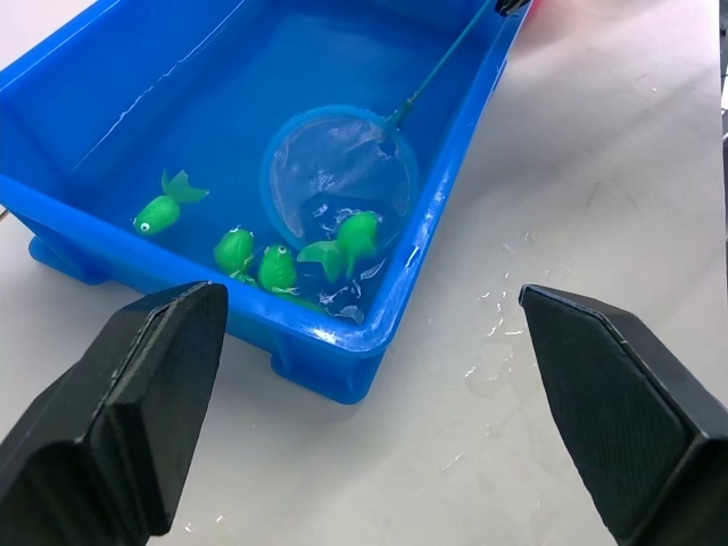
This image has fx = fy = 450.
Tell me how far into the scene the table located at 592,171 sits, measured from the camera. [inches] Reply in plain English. Along the camera's viewing axis, the table located at 592,171 is 11.4 in out.
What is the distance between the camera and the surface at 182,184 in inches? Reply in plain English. Relative to the camera, the surface at 182,184 sits at a depth of 8.8 in.
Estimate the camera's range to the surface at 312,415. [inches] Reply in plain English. The distance from the camera to the surface at 312,415 is 7.6 in.
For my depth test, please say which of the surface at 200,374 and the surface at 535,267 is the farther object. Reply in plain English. For the surface at 200,374 versus the surface at 535,267, the deeper object is the surface at 535,267.
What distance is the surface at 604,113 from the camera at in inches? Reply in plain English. The surface at 604,113 sits 12.5 in from the camera.
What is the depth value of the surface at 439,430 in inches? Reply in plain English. The distance from the camera to the surface at 439,430 comes out to 7.8 in.
